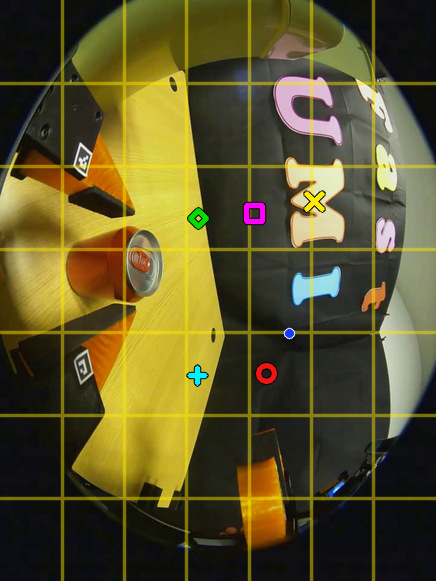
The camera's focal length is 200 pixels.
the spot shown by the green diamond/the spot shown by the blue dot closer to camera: The spot shown by the green diamond
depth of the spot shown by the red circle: 86.3 cm
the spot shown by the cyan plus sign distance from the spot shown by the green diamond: 46.9 cm
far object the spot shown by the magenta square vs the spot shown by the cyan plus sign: The spot shown by the magenta square
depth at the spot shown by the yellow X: 57.0 cm
